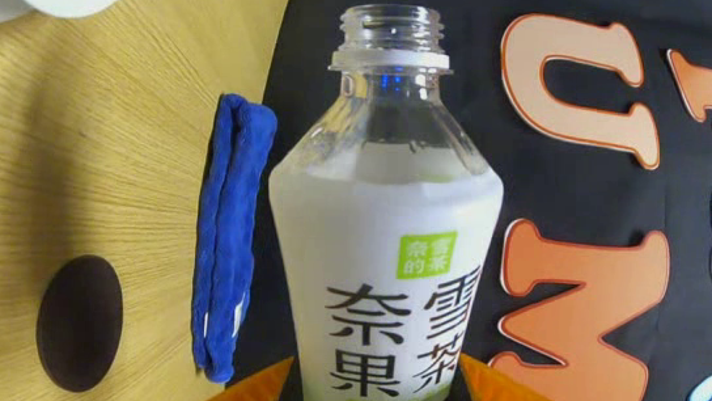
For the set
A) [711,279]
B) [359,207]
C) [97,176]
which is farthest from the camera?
[711,279]

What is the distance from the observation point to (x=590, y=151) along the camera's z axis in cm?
58.3

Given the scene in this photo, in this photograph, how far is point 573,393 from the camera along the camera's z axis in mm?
496

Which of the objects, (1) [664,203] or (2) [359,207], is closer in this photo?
(2) [359,207]

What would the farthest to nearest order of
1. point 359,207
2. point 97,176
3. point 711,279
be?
point 711,279 → point 97,176 → point 359,207

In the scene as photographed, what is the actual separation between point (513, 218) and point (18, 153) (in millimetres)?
559

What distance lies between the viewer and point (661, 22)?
0.670 m

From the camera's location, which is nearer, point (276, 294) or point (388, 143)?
point (388, 143)

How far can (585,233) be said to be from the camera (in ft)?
1.808

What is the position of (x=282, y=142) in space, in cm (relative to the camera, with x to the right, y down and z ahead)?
(-10.5, -9.2, 57.8)

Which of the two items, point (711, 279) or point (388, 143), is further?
point (711, 279)

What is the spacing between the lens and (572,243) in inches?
21.54

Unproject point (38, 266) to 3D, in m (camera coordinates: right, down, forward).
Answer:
(-0.160, 0.041, 0.165)

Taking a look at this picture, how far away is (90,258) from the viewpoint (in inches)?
8.43

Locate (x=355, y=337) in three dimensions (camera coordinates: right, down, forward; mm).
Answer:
(0, 38, 98)

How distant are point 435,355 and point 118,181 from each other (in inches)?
9.21

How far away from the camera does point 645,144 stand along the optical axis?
592mm

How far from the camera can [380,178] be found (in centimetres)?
8.4

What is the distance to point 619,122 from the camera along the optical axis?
1.957ft

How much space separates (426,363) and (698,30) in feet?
3.647

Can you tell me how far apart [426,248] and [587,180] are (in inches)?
23.35

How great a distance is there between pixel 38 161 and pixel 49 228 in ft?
0.130

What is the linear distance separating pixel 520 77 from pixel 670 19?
20.76 inches
